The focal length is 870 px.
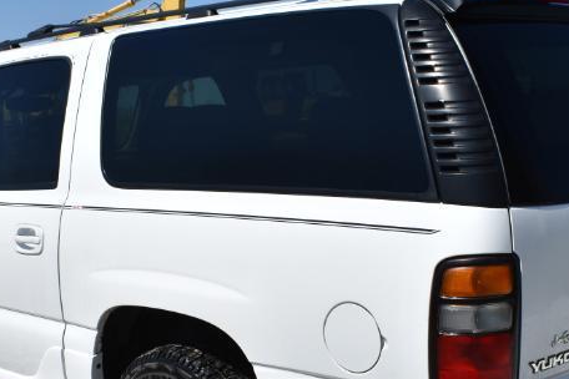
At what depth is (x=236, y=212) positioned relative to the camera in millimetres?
2933

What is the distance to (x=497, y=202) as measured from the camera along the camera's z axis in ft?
7.96

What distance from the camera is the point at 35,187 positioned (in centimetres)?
377

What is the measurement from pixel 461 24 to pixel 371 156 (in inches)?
19.1

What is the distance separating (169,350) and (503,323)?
1.33 meters

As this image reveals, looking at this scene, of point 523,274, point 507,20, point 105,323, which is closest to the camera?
point 523,274

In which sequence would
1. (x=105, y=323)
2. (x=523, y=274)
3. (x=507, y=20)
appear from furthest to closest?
1. (x=105, y=323)
2. (x=507, y=20)
3. (x=523, y=274)

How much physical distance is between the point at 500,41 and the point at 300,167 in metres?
0.74

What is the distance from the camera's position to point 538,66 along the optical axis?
2.83 m

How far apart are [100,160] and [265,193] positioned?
2.97 feet

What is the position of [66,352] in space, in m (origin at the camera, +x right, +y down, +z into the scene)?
(-0.91, 0.68, 3.58)

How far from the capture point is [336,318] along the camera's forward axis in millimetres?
2633

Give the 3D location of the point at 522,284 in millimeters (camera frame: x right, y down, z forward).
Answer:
(671, 270, 2439)

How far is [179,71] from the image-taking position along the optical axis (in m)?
3.41

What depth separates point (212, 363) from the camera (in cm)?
308

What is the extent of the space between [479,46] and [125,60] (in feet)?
5.05

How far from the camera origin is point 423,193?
2523 millimetres

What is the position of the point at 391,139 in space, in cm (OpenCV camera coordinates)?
(32, -15, 265)

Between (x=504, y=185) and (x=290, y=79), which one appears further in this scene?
(x=290, y=79)

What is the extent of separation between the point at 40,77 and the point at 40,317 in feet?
3.53

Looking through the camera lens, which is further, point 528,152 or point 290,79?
point 290,79

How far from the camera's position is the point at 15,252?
3.79 metres

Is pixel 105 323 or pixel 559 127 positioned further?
pixel 105 323
